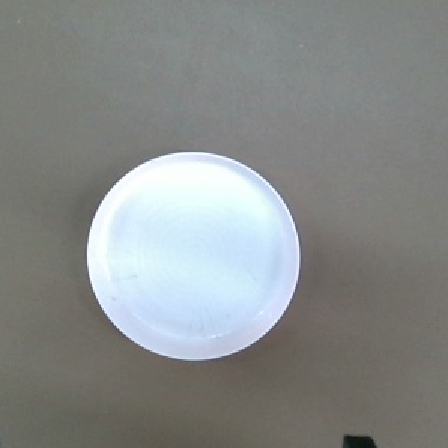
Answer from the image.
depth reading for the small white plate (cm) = 51.9
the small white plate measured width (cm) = 18.5
